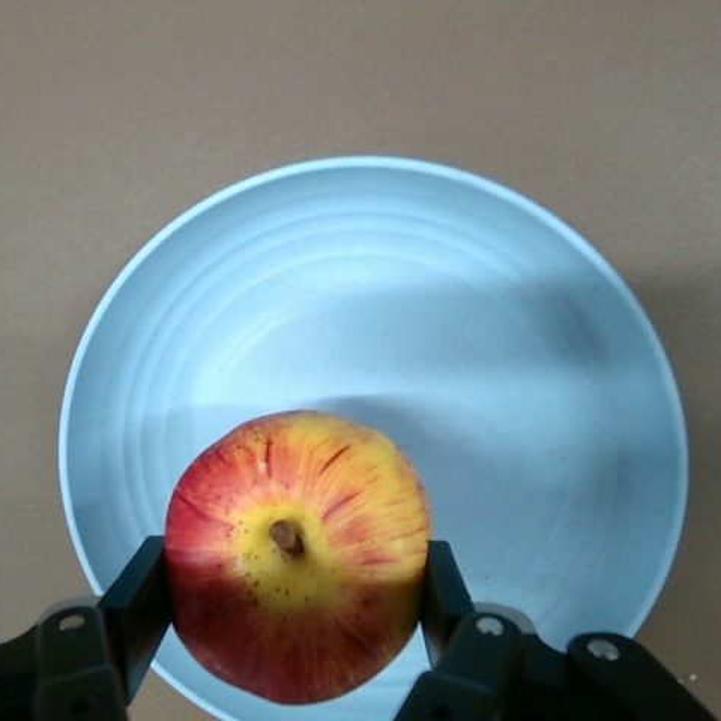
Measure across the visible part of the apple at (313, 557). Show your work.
True span ≈ 6.4 cm
Opposite edges: (165, 557), (425, 557)
Span in pixels = 425 - 165 = 260 px
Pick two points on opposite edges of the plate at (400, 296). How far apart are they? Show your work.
True span ≈ 18.9 cm
Opposite edges: (75, 353), (683, 427)
Span in pixels = sqrt((683 - 75)^2 + (427 - 353)^2) = 612 px
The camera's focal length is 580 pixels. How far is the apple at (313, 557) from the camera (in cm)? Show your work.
Distance = focal length * true span / span in pixels = 580 * 6.4 / 260 = 14.3 cm
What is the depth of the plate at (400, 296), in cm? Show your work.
Distance = focal length * true span / span in pixels = 580 * 18.9 / 612 = 17.9 cm
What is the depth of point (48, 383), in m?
0.221
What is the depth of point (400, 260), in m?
0.191
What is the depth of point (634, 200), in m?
0.189
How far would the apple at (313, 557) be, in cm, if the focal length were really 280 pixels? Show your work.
Distance = focal length * true span / span in pixels = 280 * 6.4 / 260 = 6.9 cm
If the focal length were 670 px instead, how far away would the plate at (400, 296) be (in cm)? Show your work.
Distance = focal length * true span / span in pixels = 670 * 18.9 / 612 = 20.7 cm
